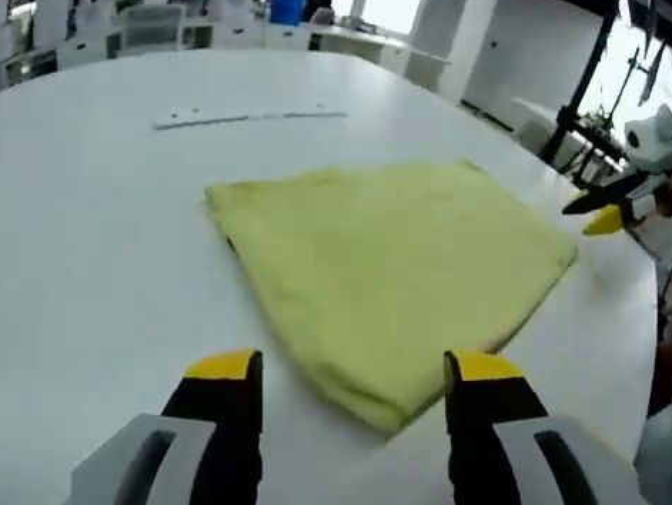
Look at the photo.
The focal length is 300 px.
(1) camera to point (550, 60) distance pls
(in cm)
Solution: about 300.3 centimetres
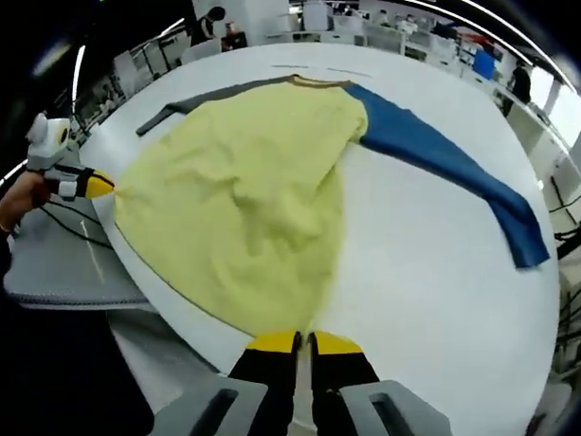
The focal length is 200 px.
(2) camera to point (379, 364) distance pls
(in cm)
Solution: about 9.8 centimetres
